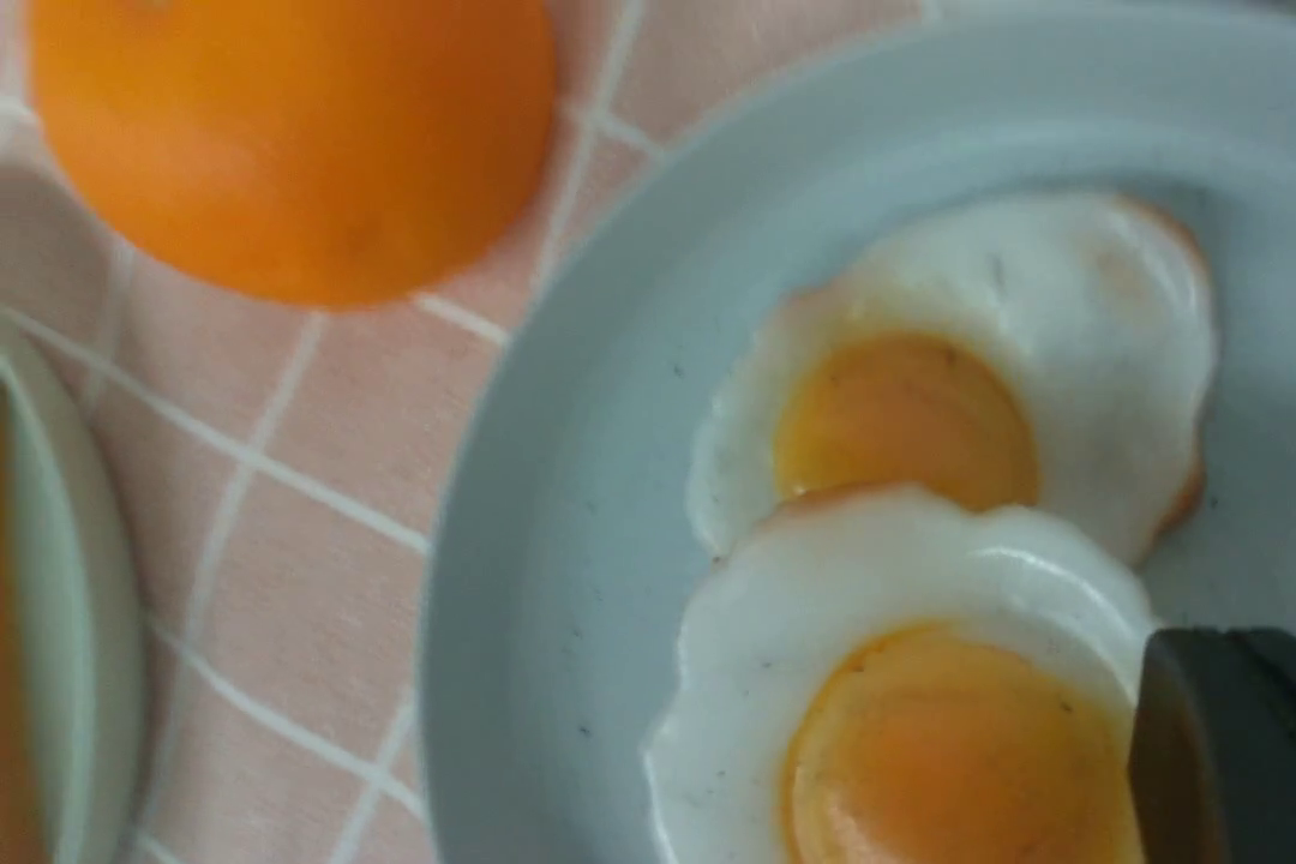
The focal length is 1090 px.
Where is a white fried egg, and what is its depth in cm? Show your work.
Position in the image: (989, 370)
Edge pixels: (731, 371), (1211, 378)
Span in pixels = √((1211 - 731)² + (378 - 371)²) = 480 px
Real span ≈ 7.2 cm
Depth = focal length · real span / span in pixels = 1090 · 7.2 / 480 = 16.4 cm
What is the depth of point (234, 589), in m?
0.21
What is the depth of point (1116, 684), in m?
0.11
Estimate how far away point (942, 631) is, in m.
0.11
